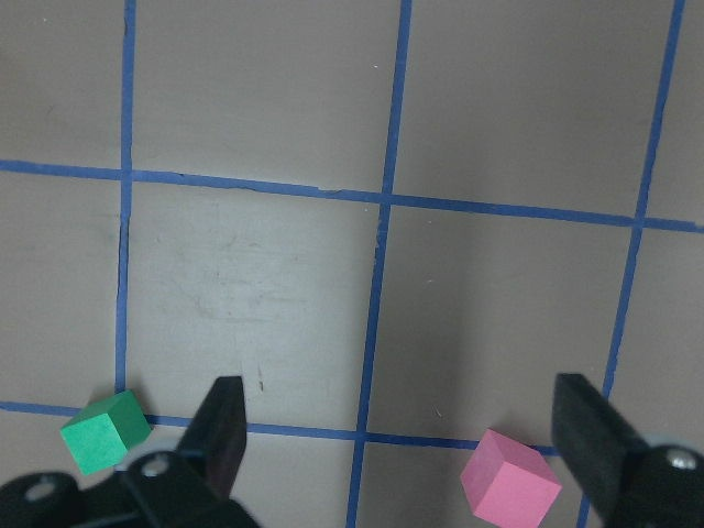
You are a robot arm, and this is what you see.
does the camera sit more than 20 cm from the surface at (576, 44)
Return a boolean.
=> True
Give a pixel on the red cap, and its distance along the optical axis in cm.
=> I don't see any red cap in this image.
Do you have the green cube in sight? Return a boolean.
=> True
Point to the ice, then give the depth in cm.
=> I don't see the ice anywhere in the frame.
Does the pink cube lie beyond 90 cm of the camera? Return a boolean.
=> False
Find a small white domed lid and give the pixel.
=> I can't answer that: there isn't a small white domed lid in the photo.
